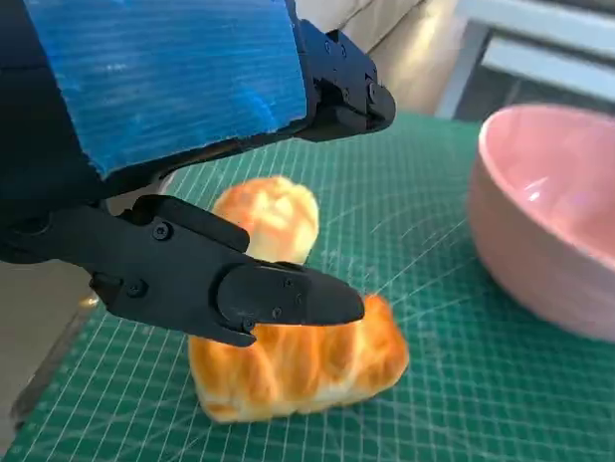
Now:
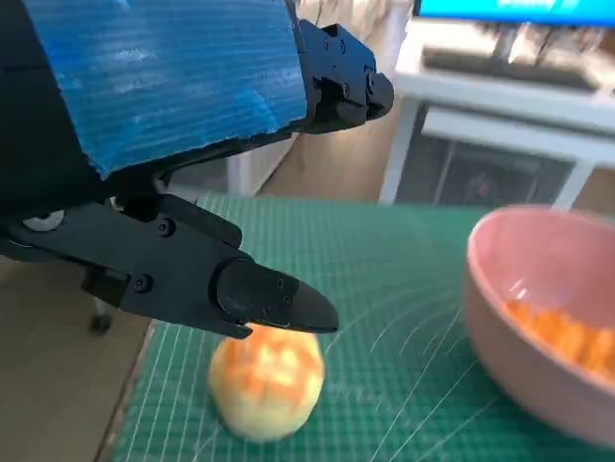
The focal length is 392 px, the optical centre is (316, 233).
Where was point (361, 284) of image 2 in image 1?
[377, 177]
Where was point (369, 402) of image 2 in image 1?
[360, 270]
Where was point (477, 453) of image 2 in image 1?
[455, 327]
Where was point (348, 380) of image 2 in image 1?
[344, 251]
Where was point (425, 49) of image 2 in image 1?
out of view
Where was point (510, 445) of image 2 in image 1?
[490, 328]
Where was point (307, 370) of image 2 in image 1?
[299, 220]
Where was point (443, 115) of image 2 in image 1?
[507, 47]
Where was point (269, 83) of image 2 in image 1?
moved
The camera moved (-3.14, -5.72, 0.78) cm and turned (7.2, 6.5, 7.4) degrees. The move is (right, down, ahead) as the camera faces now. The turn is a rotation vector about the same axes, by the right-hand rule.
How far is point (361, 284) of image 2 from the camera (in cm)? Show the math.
In image 1: (377, 177)
Lens distortion: small
Corrected for the turn = (377, 177) rotated by (-7.2, -6.5, -7.4) degrees = (327, 222)
Disparity in y = 222 − 284 = -62 px
Pixels from centre = 222 − 233 = -11 px
Depth = (focal length × move down − pixels from centre × move ahead) / disparity = (392 × (-5.72) − (-11) × 0.78) / (-62) = (-2242.24 − (-8.58)) / (-62) = -2233.66 / (-62) = 36.0 cm
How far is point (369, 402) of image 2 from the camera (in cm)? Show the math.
In image 1: (360, 270)
Lens distortion: small
Corrected for the turn = (360, 270) rotated by (-7.2, -6.5, -7.4) degrees = (323, 317)
Disparity in y = 317 − 402 = -85 px
Pixels from centre = 317 − 233 = 84 px
Depth = (focal length × move down − pixels from centre × move ahead) / disparity = (392 × (-5.72) − 84 × 0.78) / (-85) = (-2242.24 − 65.52) / (-85) = -2307.76 / (-85) = 27.2 cm
